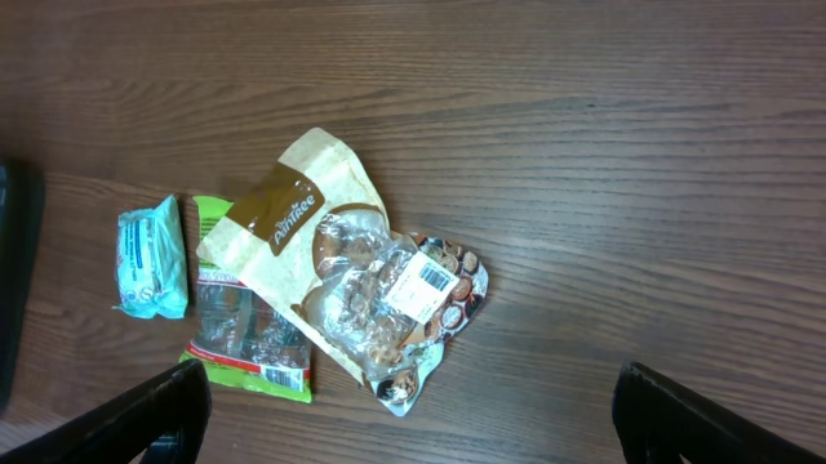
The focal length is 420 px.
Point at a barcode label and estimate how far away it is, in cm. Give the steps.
Position in the image: (417, 295)
Opposite edges: (404, 314), (437, 264)
Span in pixels = √((437 − 404)² + (314 − 264)²) = 60 px
Actual span ≈ 4.8 cm
Depth = focal length × actual span / span in pixels = 420 × 4.8 / 60 = 33.6 cm
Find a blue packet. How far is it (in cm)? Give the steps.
Position in the image: (150, 258)
Opposite edges: (151, 209), (151, 317)
Span in pixels = 317 − 209 = 108 px
Actual span ≈ 11.2 cm
Depth = focal length × actual span / span in pixels = 420 × 11.2 / 108 = 43.6 cm
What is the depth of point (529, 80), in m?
0.346
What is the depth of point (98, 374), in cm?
47.6
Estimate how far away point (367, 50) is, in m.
0.396
